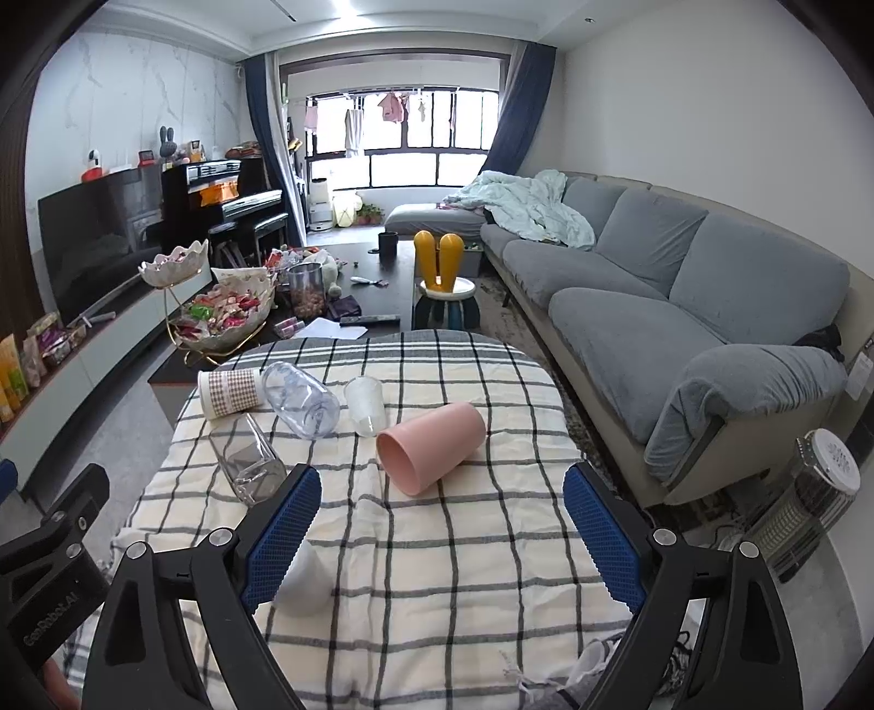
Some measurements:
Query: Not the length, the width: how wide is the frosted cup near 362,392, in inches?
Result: 1.7 inches
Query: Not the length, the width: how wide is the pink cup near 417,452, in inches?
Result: 2.5 inches
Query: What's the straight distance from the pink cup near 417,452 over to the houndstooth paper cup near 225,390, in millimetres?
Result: 284 millimetres
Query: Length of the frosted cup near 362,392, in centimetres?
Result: 7.7 centimetres
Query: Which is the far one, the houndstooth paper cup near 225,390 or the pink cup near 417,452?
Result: the houndstooth paper cup
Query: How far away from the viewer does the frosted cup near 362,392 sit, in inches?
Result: 16.0 inches
